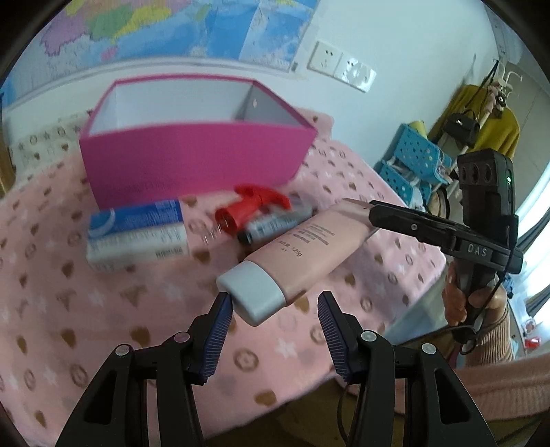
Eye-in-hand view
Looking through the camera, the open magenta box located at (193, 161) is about 0.213 m away.
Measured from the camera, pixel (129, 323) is 0.143 m away.
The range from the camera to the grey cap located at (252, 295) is 0.116 m.
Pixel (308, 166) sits 0.394 m from the camera.
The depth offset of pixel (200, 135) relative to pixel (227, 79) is -0.136 m.
